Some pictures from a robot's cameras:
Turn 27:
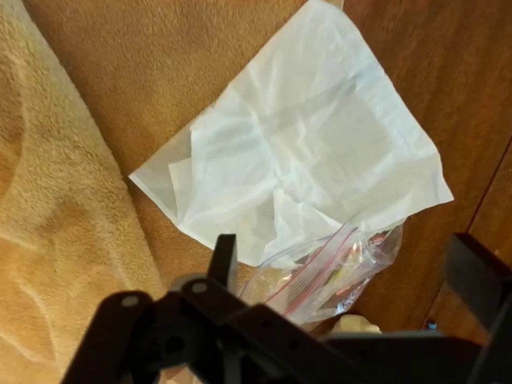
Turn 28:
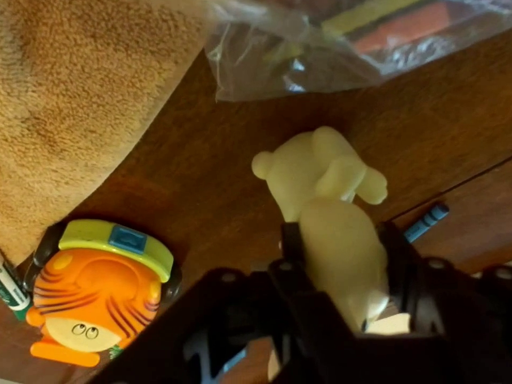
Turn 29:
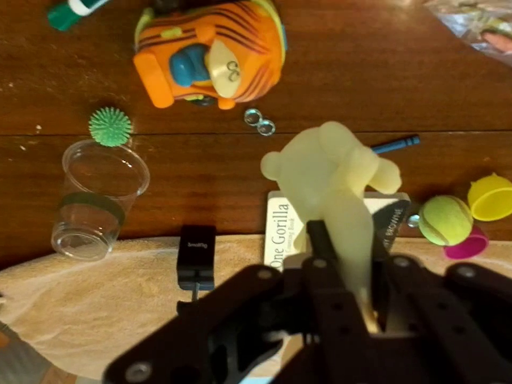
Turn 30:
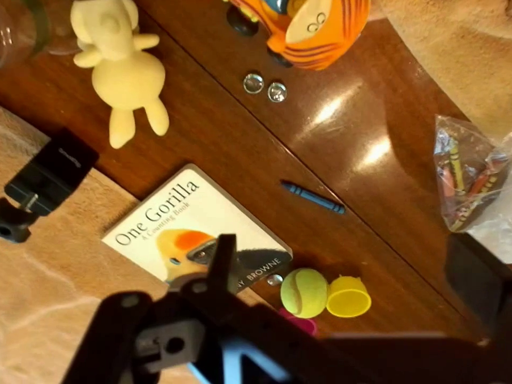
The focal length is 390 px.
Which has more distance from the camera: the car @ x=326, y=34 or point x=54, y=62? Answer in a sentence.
Of point x=54, y=62 and the car @ x=326, y=34, the one farther from the camera is point x=54, y=62.
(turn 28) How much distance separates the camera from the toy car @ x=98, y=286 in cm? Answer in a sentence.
As far as I can tell, the toy car @ x=98, y=286 is 23.8 cm from the camera.
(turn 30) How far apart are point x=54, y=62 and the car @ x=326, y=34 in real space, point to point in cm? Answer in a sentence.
A straight line from point x=54, y=62 to the car @ x=326, y=34 would be 25.8 cm long.
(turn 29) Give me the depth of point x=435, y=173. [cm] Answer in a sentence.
The estimated depth of point x=435, y=173 from the camera is 46.7 cm.
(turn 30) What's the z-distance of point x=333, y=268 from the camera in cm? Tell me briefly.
The distance between the lens and point x=333, y=268 is 51.6 cm.
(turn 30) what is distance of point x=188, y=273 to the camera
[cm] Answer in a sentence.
Relative to the camera, point x=188, y=273 sits at a depth of 50.7 cm.
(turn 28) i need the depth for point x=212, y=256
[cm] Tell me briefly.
The image puts point x=212, y=256 at a depth of 28.9 cm.
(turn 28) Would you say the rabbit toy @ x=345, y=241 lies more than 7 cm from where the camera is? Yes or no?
Yes.
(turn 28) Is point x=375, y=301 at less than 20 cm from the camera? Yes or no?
Yes.
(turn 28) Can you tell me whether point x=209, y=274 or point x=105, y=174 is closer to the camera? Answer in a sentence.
Looking at point x=209, y=274 and point x=105, y=174, the camera sits closer to point x=209, y=274.
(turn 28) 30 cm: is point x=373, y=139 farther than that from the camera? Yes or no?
No.
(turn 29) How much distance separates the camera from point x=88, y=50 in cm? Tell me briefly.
From the lens, point x=88, y=50 is about 35.8 cm away.
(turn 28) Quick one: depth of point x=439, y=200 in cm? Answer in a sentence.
Seen from the camera, point x=439, y=200 lies at a depth of 22.4 cm.
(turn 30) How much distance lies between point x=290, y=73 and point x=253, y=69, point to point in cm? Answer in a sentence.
A straight line from point x=290, y=73 to point x=253, y=69 would be 3.5 cm long.
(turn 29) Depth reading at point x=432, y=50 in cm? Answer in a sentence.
The estimated depth of point x=432, y=50 from the camera is 35.6 cm.
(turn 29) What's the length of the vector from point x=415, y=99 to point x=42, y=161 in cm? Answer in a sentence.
A string stretched from point x=415, y=99 to point x=42, y=161 would measure 41.5 cm.
